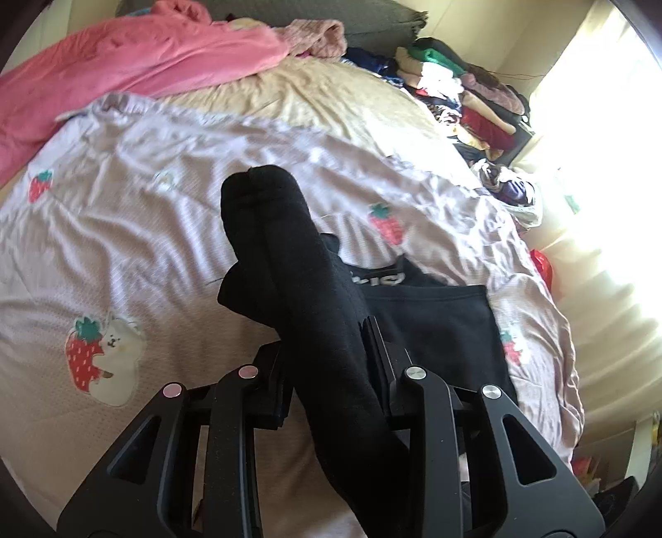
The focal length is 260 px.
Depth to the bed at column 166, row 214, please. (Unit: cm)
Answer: 23.4 cm
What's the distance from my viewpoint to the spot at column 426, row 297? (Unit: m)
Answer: 0.303 m
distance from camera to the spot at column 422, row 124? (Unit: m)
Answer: 0.855 m
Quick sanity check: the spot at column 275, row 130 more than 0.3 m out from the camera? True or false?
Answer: true
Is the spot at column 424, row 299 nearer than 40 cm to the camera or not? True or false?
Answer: true
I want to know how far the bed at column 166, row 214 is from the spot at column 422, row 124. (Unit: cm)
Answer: 96.6 cm
